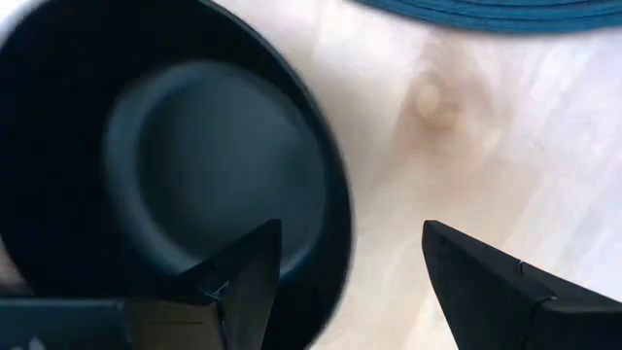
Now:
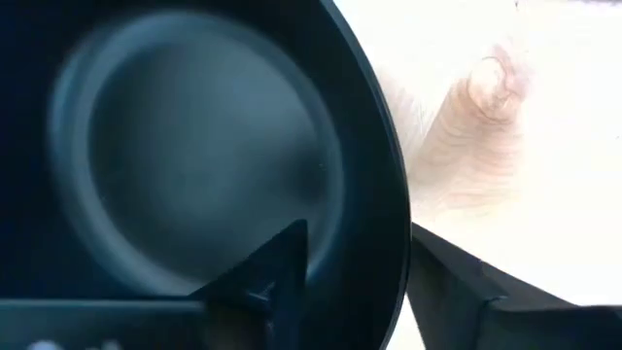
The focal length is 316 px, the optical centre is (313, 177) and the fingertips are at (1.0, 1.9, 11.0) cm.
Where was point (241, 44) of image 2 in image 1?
[234, 78]
